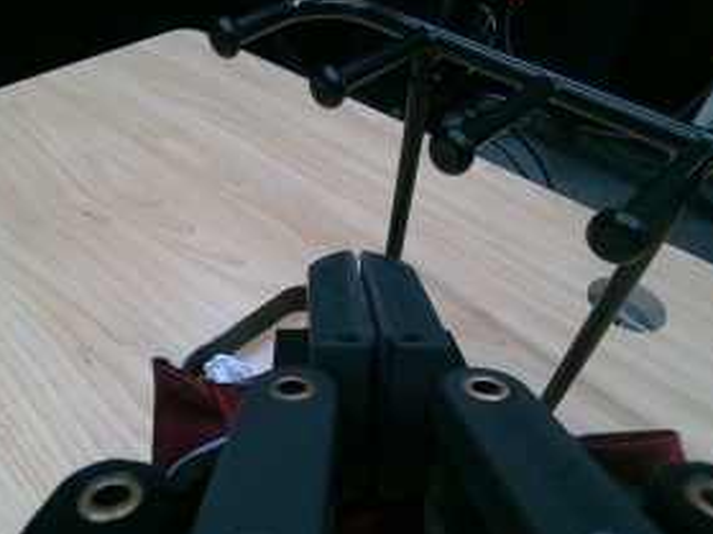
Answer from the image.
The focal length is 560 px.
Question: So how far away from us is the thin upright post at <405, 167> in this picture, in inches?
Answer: 9.0

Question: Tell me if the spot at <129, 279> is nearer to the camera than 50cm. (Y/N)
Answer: Y.

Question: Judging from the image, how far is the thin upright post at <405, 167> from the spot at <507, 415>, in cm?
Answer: 17.0

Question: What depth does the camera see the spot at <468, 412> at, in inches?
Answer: 2.7

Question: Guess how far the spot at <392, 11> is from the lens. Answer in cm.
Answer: 19.7

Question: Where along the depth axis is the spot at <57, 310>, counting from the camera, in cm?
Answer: 32.3

